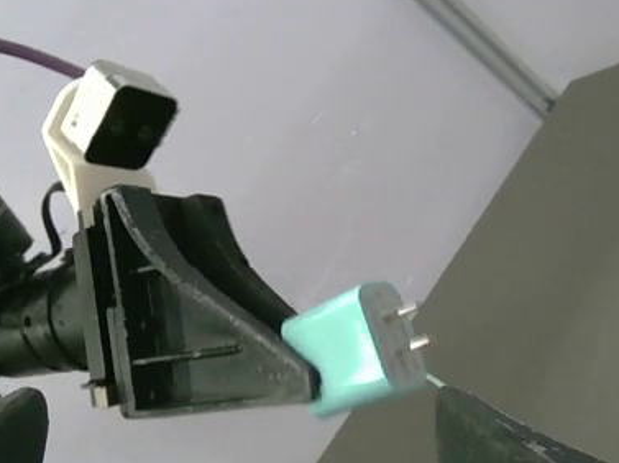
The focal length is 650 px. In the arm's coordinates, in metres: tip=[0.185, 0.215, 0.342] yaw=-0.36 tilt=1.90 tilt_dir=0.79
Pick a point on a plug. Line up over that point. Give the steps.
Plug: at (355, 353)
Where the gripper would land: below the image
Gap right in the image ≈ 0.009 m
Gap up in the image ≈ 0.079 m
Image right, in the arm's axes = (cos(yaw), sin(yaw)) = (cos(-0.36), sin(-0.36)) = (0.936, -0.352)
Image up, in the arm's axes = (-sin(yaw), cos(yaw)) = (0.352, 0.936)
Move = gap right × image right + gap up × image up = 0.009 × (0.936, -0.352) + 0.079 × (0.352, 0.936) = (0.036, 0.071) m
Goal = tip + move = (0.185, 0.215) + (0.036, 0.071) = (0.221, 0.286) m
Length of the move = √(0.036² + 0.071²) = 0.080 m
Lined up already (within 0.02 m)? 0.080 ≥ 0.02, so no
